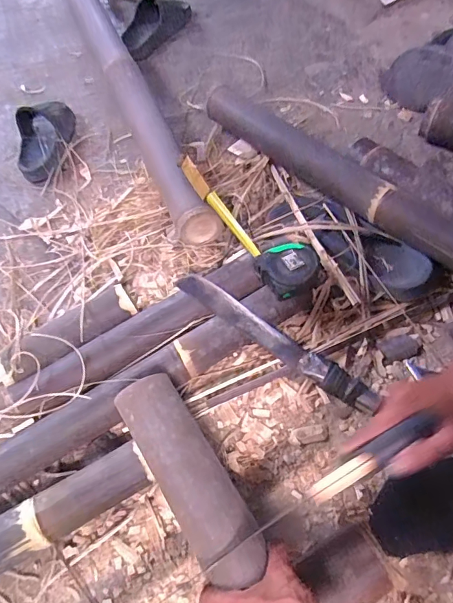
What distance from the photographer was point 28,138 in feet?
3.056

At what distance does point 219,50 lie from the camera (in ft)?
3.515

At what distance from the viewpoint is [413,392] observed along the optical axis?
0.413m

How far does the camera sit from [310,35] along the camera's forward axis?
1045 millimetres

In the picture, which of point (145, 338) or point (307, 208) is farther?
point (307, 208)

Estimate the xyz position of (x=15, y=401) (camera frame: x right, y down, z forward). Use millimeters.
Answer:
(-288, 139, 604)

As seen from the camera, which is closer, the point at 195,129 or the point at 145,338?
the point at 145,338

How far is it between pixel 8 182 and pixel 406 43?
902mm

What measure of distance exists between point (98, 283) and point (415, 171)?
1.841 feet

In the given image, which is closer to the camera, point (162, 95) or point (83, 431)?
point (83, 431)

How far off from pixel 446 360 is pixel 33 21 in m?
1.352

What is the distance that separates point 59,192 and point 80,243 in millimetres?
150

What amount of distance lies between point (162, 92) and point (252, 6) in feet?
1.228

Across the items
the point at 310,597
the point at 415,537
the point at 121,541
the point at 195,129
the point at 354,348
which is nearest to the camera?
the point at 310,597

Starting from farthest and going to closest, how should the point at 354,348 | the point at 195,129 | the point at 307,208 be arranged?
the point at 195,129
the point at 307,208
the point at 354,348

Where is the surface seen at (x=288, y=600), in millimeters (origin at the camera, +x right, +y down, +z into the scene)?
(57, 273, 373)

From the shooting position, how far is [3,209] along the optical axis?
89.2 cm

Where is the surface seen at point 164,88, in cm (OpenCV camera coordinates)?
(-13.6, -47.1, 99.9)

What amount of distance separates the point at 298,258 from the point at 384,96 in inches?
19.60

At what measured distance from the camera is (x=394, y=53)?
3.137 ft

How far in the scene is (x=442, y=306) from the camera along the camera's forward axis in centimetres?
62.7

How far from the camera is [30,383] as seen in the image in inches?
24.48

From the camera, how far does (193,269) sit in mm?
738
